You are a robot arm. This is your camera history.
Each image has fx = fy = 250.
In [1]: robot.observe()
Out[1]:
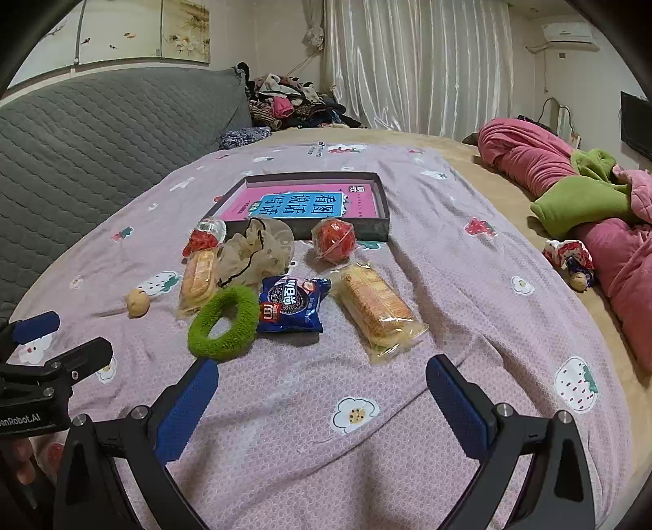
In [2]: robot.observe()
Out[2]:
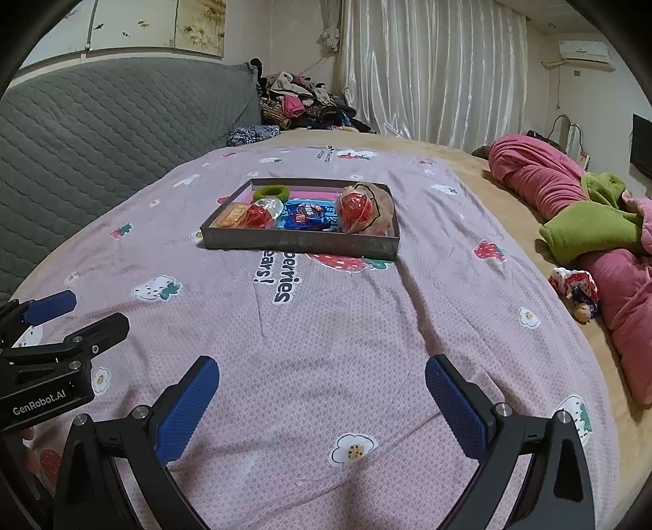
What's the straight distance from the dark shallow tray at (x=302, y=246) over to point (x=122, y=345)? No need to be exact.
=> 27 centimeters
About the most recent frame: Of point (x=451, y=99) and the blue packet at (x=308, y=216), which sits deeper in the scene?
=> Point (x=451, y=99)
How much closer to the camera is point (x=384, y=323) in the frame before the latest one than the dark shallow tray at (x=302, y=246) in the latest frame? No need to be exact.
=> 16 centimeters
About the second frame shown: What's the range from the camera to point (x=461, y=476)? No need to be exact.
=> 12 centimeters
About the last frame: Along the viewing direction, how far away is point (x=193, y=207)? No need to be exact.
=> 47 centimeters
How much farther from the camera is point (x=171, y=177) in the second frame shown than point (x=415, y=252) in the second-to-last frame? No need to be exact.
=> 33 centimeters
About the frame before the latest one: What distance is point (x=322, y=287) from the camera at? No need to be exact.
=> 25 centimeters
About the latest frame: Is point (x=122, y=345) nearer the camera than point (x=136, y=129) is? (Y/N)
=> Y
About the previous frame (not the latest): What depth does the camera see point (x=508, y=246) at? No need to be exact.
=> 32 centimeters
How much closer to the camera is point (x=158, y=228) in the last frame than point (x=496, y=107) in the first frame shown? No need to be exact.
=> 142 centimeters
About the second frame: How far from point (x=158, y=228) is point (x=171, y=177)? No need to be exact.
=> 36 centimeters
